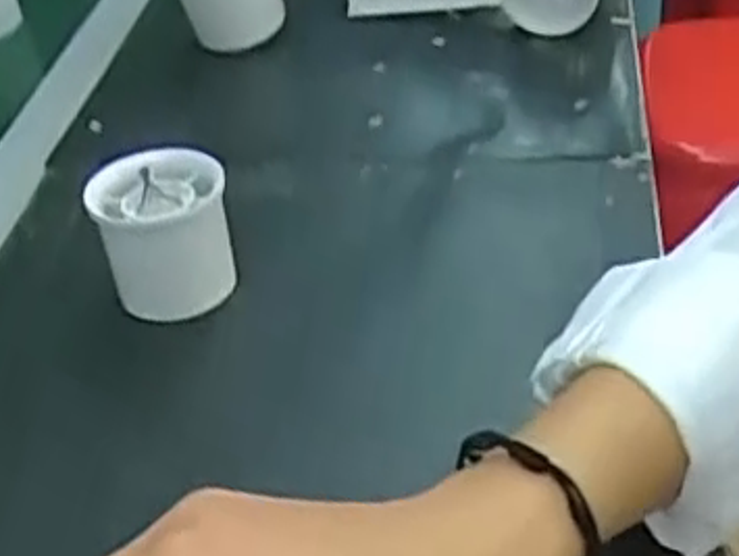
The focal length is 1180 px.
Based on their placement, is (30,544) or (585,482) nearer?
(585,482)

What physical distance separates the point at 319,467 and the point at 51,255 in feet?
0.483

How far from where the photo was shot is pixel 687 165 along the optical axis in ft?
3.567

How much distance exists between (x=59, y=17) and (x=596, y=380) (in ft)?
1.755

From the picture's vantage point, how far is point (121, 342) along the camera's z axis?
50.8 cm

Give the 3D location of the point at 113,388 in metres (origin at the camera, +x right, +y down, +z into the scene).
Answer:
(-0.107, 0.046, 0.503)

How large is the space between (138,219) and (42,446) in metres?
0.098

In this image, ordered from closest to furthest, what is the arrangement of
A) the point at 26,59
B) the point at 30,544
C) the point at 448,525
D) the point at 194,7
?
the point at 448,525
the point at 30,544
the point at 194,7
the point at 26,59

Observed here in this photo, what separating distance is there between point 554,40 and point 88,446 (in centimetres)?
37.9

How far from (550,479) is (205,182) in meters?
0.254

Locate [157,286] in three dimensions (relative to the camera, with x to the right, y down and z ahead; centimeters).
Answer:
(-8.9, 0.3, 50.2)

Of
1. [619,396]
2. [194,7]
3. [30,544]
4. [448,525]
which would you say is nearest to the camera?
[448,525]

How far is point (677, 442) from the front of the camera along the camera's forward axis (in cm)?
32.0

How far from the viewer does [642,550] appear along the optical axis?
1.224 ft

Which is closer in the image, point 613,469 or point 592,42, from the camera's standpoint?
point 613,469

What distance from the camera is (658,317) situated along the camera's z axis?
345 mm

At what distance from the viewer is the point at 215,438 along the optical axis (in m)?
0.523

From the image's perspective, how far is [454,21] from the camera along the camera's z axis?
74.5cm

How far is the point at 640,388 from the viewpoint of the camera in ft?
1.052

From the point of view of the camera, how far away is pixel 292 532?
281 millimetres

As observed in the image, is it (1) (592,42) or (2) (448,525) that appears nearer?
(2) (448,525)

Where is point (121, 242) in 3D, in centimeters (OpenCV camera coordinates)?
(-10.1, -1.5, 48.9)
